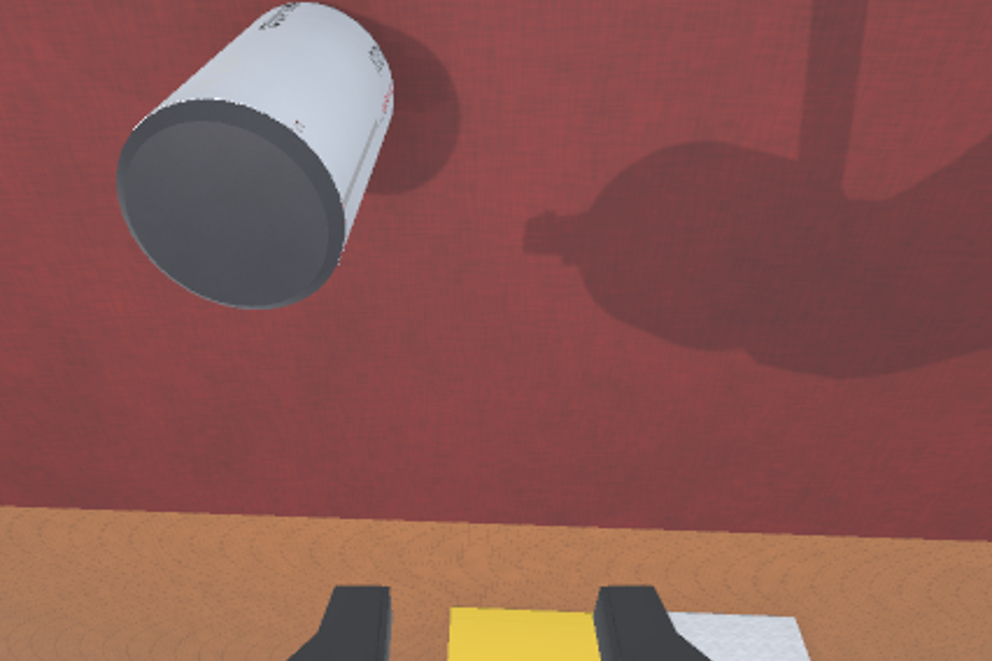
Input: Gripper needs to go left or right to reach the can at (x=261, y=159)? Return JSON.
Output: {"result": "left"}
Input: Estimate the distance between the camera and the can at (x=261, y=159). Measure in centimeters. Return JSON.
Output: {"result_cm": 18.2}
Input: How far from the tips of my gripper is point (x=87, y=112) in centimeters? Return JSON.
Output: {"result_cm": 28.6}
Input: How far does the hand need to go straight ahead to be even with point (x=254, y=205) in centimeters? Return JSON.
Output: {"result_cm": 10.1}
Input: Sideways adjustment for point (x=254, y=205) in centimeters? Return JSON. Use signs: + is left.
Output: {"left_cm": 6.3}
